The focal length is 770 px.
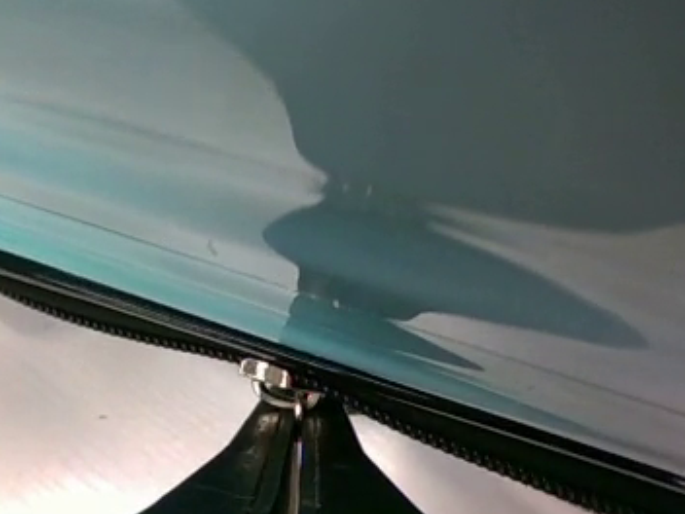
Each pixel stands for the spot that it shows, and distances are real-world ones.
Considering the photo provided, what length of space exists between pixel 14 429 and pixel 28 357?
0.03 metres

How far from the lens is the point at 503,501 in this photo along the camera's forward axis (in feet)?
0.74

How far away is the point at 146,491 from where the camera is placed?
25.1 cm

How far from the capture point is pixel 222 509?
0.08m

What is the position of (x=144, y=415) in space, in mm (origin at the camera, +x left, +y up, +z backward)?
(68, -54, -258)

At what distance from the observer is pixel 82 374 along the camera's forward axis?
0.27 m

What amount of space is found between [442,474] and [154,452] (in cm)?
9.7

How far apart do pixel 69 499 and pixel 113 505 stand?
0.057ft

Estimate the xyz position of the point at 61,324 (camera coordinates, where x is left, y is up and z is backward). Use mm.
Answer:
(101, -24, -272)

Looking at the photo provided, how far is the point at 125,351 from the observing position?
0.867ft

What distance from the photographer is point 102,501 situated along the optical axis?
0.25m

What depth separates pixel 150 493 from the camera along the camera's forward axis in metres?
0.25

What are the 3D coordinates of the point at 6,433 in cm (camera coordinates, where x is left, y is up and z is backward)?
(12.0, -6.3, -26.7)

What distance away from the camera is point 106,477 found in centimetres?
25.6

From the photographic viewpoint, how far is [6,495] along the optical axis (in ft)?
0.86
